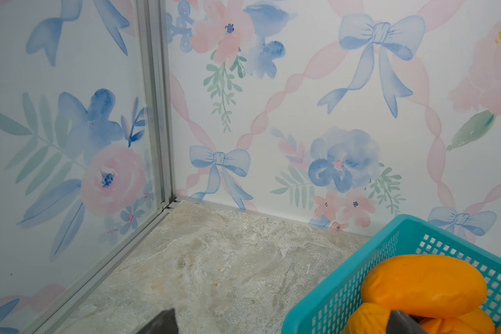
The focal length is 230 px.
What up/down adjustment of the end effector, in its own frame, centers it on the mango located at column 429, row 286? 13 cm down.
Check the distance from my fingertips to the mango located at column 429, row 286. 25 cm.
